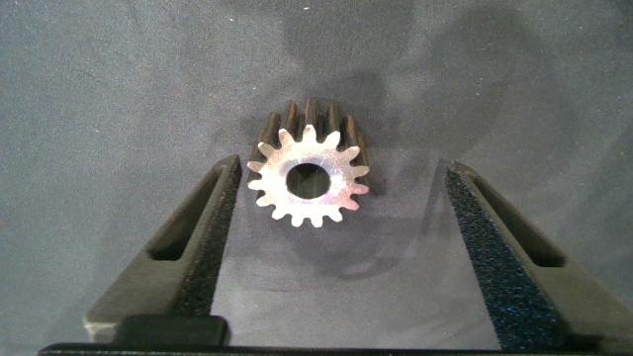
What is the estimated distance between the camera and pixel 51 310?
0.193 m

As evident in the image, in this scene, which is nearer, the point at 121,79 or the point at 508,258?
the point at 508,258

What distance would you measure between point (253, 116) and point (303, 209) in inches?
1.56

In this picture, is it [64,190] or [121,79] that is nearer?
[121,79]

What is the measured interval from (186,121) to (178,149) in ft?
0.046

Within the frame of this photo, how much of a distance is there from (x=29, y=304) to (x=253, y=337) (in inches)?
5.32

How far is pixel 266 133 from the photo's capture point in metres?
0.109

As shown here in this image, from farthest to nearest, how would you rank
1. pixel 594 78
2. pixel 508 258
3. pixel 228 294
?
pixel 228 294
pixel 594 78
pixel 508 258

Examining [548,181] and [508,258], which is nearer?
[508,258]

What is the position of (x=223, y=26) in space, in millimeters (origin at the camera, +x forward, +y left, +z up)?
(104, 30, 49)

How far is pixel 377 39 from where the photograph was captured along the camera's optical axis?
105 mm

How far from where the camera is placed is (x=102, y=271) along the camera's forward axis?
0.173 m

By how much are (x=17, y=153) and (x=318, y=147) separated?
5.03 inches

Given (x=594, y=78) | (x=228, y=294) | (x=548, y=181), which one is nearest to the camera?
(x=594, y=78)

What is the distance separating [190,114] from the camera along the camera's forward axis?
4.76 inches

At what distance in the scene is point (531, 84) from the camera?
0.371 ft

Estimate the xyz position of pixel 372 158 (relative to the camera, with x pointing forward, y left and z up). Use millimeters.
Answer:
(131, -23, 8)

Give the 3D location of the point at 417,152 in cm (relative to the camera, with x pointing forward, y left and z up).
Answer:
(12.9, -4.1, 1.0)

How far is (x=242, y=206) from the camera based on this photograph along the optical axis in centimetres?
14.6

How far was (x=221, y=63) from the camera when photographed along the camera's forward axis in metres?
0.110

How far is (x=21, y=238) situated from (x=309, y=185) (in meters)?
0.154

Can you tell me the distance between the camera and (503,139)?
125 millimetres

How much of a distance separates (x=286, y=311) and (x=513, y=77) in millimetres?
165
